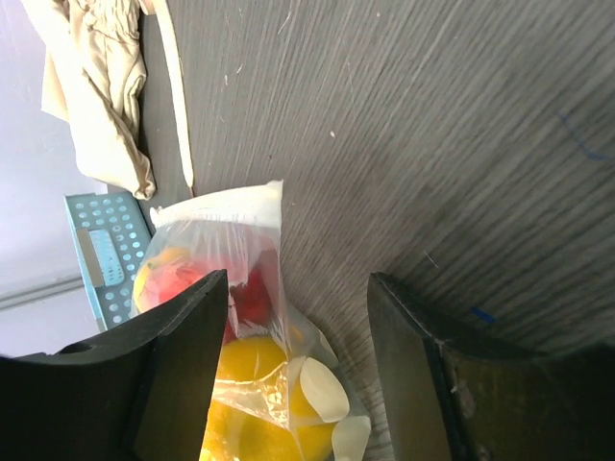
Give the distance from the end effector fingertips to the bag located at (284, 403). Give it in cm. Answer in a sentence. The straight-line distance between the gripper tips and the bag is 5 cm.
